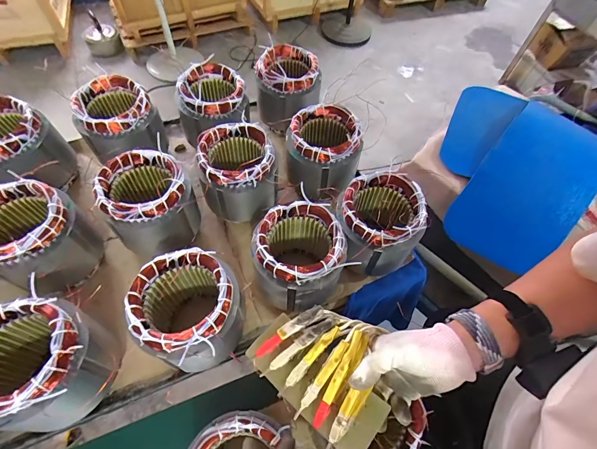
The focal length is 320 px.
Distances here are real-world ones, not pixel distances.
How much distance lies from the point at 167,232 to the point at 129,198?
0.11 m

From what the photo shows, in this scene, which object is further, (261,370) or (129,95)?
(129,95)

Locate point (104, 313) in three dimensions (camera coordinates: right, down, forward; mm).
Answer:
(-342, 156, 562)

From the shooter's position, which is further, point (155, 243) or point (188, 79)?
point (188, 79)

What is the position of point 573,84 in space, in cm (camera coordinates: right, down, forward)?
(162.4, -82.3, 188.7)

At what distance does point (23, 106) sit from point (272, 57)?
52.7 cm

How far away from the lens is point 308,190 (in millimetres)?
687

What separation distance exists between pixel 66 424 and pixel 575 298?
0.69m

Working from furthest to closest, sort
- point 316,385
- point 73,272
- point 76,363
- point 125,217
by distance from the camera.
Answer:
point 73,272, point 125,217, point 76,363, point 316,385

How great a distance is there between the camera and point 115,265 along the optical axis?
632 millimetres

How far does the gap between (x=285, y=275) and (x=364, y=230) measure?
0.15 m

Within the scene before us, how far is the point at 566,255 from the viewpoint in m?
0.38

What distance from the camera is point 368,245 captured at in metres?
0.52

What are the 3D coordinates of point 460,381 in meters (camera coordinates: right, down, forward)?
(0.183, 0.177, 0.360)

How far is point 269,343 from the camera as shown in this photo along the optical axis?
40.4 cm

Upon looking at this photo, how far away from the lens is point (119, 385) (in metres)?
0.51

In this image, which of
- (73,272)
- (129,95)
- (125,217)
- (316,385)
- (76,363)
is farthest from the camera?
(129,95)

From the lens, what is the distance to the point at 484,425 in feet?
1.73

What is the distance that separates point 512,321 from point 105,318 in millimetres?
609

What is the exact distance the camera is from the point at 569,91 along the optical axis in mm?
1902

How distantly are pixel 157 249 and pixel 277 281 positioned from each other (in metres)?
0.24

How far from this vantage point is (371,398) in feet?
1.26

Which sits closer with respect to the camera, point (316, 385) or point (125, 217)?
point (316, 385)
